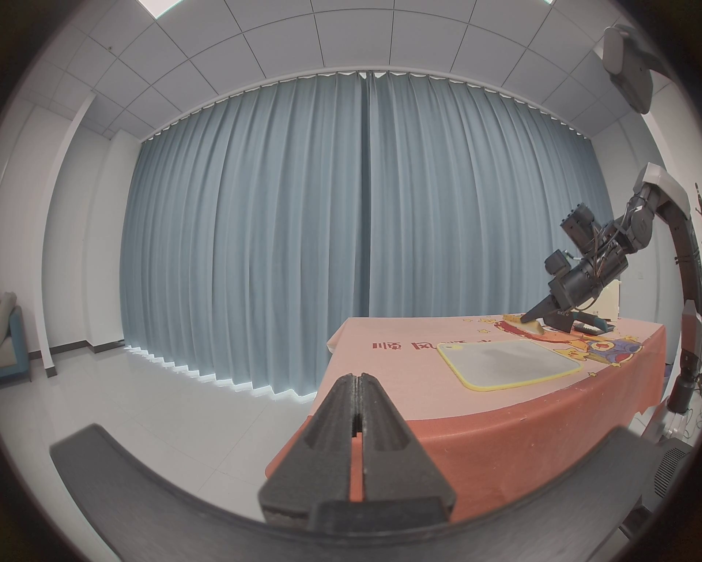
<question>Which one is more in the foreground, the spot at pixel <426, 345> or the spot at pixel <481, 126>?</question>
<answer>The spot at pixel <426, 345>.</answer>
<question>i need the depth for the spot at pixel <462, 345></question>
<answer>Approximately 0.380 meters.</answer>
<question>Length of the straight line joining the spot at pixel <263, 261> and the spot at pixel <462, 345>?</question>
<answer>Approximately 1.308 meters.</answer>
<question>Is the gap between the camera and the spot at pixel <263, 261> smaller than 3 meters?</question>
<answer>Yep.</answer>
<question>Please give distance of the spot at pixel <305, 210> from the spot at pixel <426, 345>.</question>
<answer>Approximately 1.153 meters.</answer>
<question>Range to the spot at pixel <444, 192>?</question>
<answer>Approximately 1.195 meters.</answer>
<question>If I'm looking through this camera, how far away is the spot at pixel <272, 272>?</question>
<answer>Approximately 1.270 meters.</answer>
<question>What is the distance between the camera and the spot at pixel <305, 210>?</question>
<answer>Approximately 1.243 meters.</answer>
